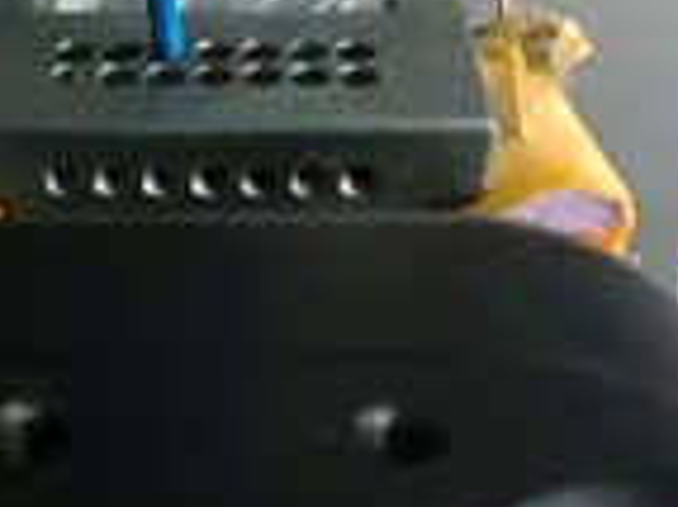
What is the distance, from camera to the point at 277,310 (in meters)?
0.085

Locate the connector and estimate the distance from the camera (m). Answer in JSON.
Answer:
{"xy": [220, 97], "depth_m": 0.125}

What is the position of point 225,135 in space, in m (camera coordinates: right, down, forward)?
(-0.010, -0.010, 0.121)

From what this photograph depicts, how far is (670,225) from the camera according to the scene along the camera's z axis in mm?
344

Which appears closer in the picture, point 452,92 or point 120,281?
point 120,281

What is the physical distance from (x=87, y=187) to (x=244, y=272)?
0.132ft

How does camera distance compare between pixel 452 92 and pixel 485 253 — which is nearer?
pixel 485 253

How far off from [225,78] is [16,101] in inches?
0.75

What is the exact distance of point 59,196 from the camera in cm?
12.5

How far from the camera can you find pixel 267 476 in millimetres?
74

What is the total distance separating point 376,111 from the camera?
12.4cm

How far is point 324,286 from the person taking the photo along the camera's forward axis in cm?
8.7

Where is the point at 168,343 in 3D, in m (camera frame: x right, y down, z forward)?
(-0.010, 0.005, 0.082)

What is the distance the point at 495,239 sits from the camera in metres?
0.092

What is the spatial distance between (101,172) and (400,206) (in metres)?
0.027

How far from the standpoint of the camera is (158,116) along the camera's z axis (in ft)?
0.401

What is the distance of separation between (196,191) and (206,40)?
0.051 feet
